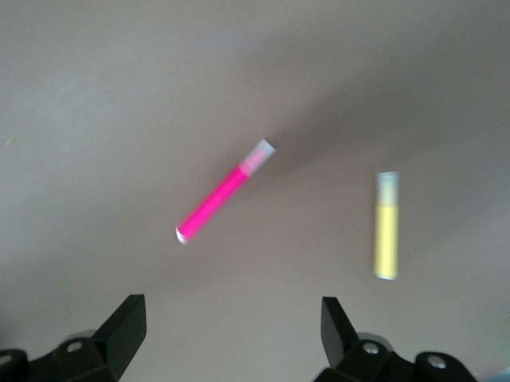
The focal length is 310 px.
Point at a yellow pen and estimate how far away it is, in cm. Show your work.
Position in the image: (386, 207)
Edge pixels: (375, 225), (397, 226)
Apparent size = sqrt((397 - 375)^2 + (226 - 225)^2) = 22 px
True size: about 2.5 cm
Depth = focal length * true size / apparent size = 310 * 2.5 / 22 = 35.2 cm
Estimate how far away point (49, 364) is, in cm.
10.1
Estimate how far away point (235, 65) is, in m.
0.265
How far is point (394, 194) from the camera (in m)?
0.326
